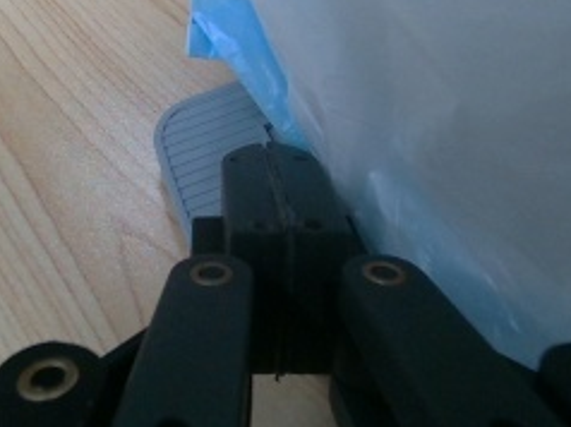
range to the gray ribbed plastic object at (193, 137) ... 14.1 cm.
